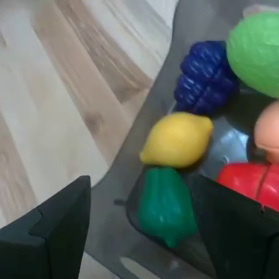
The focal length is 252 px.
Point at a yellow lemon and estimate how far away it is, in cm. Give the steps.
Position in the image: (177, 139)
Opposite edges: (148, 134), (206, 147)
Size in the image = sqrt((206 - 148)^2 + (147 - 134)^2) = 59 px
Physical size ≈ 4.6 cm
Distance from the camera = focal length * physical size / size in the image = 252 * 4.6 / 59 = 19.6 cm
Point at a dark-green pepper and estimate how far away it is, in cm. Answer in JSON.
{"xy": [163, 205], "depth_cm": 17.7}
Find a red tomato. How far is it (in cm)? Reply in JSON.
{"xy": [267, 190], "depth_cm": 15.2}
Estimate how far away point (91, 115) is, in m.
0.272
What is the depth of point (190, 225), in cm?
17.5
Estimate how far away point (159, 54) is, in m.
0.262
